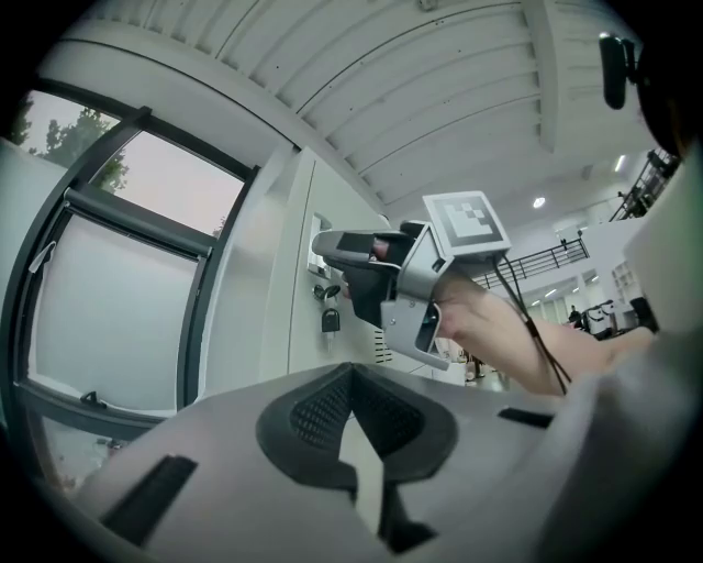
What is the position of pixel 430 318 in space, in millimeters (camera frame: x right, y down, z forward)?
(71, 33, 139)

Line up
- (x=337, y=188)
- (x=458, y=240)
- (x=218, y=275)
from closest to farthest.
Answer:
(x=458, y=240) → (x=337, y=188) → (x=218, y=275)

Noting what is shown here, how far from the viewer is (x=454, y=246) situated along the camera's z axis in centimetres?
11.4

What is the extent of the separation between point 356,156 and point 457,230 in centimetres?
151.9

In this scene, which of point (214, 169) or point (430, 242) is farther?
point (214, 169)

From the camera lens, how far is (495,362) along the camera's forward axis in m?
0.124

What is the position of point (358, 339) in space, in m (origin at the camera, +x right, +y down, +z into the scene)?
(0.013, 0.093, 0.259)

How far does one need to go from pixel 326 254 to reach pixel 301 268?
1.91 inches

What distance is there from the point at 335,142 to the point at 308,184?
128.4cm

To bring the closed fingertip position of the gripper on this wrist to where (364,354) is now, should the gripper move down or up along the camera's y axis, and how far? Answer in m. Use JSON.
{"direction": "down", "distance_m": 0.066}

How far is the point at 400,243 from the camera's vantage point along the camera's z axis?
5.87 inches

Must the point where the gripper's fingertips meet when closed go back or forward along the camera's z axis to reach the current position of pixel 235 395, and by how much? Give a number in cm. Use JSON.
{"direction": "back", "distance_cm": 5.0}

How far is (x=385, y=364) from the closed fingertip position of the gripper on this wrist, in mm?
225

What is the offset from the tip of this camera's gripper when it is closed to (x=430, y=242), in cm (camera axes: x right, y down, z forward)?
(5.5, -8.5, 1.3)

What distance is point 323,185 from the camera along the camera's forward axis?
11.69 inches

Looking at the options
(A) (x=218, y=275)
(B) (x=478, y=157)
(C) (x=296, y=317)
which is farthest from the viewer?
(B) (x=478, y=157)

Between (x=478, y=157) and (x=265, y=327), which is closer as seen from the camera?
(x=265, y=327)

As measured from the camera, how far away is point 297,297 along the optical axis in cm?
19.1

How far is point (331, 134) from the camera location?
105.5 cm

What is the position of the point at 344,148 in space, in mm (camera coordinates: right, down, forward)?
(-53, -1102, 1167)

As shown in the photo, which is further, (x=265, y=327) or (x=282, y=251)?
(x=282, y=251)

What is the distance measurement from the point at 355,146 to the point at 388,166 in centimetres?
34.8

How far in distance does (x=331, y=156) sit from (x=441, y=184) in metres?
1.052

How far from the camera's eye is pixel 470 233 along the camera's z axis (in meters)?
0.114

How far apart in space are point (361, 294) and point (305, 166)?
0.264 meters

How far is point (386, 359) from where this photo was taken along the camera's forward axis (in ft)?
1.017

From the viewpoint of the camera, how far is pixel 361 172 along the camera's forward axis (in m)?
1.369
